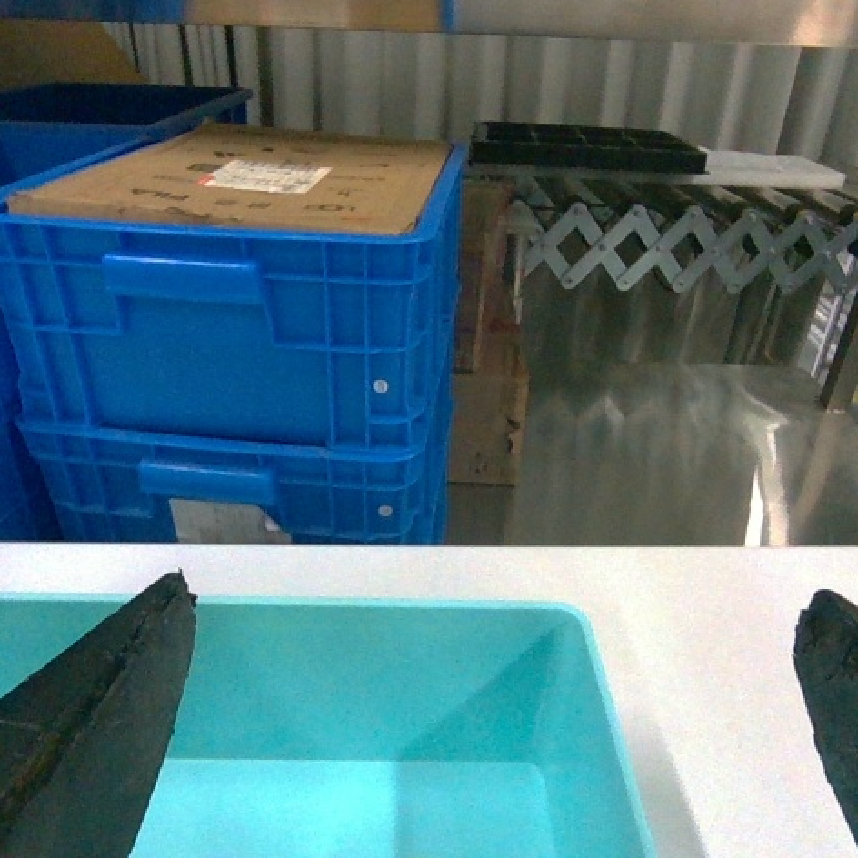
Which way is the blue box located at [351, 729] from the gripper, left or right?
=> Left.
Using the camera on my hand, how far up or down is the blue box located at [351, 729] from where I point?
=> 23.0 cm down.
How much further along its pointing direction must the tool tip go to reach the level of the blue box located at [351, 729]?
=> ~16.0 cm.
